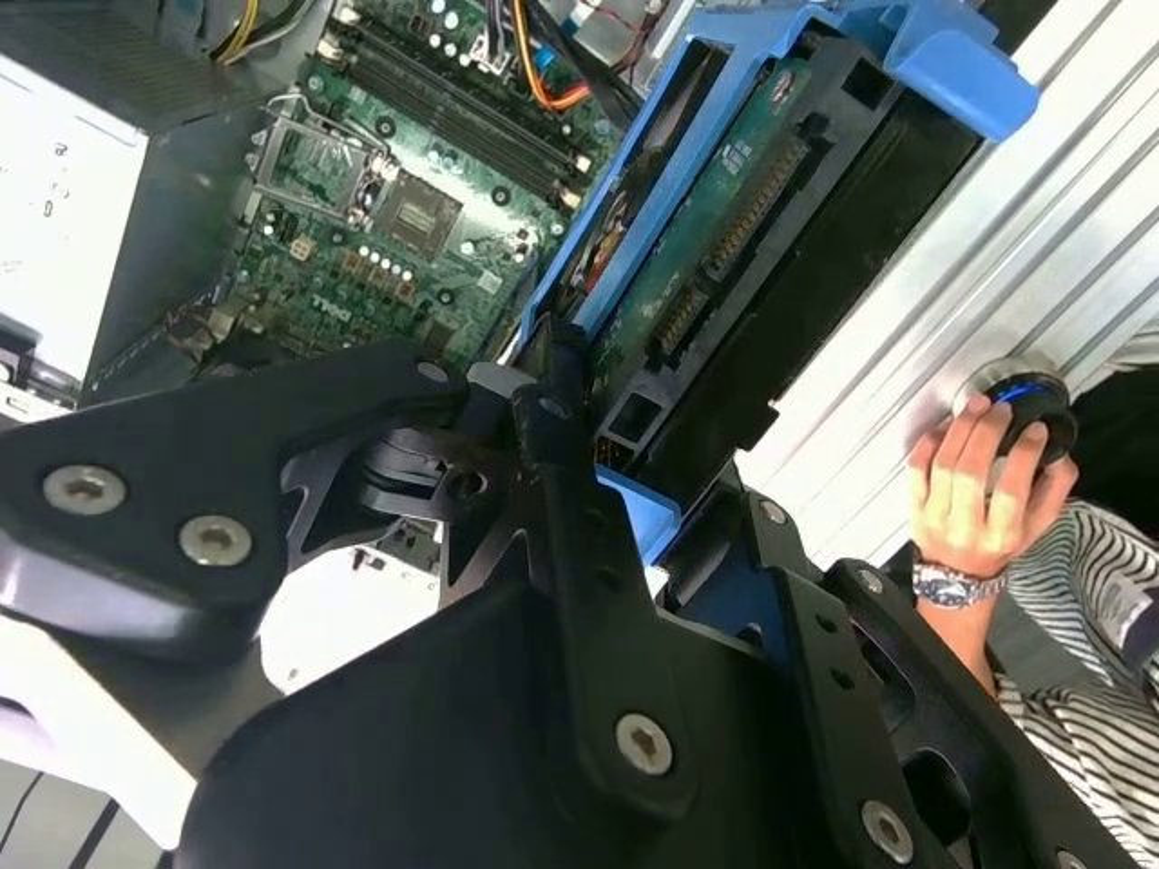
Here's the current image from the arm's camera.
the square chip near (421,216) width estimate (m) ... 0.040
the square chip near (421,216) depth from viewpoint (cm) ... 43.6
